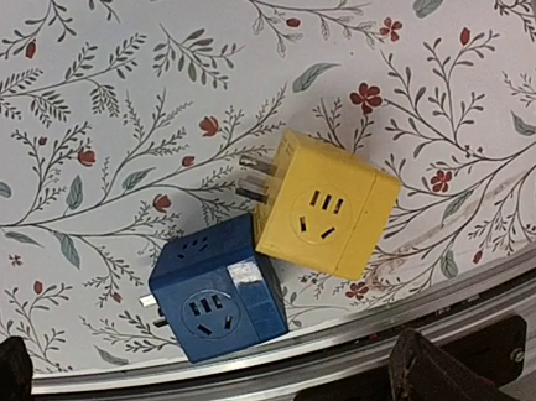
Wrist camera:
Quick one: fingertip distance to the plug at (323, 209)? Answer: 120 millimeters.
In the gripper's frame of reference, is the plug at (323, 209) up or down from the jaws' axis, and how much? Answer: Down by 24 millimeters.
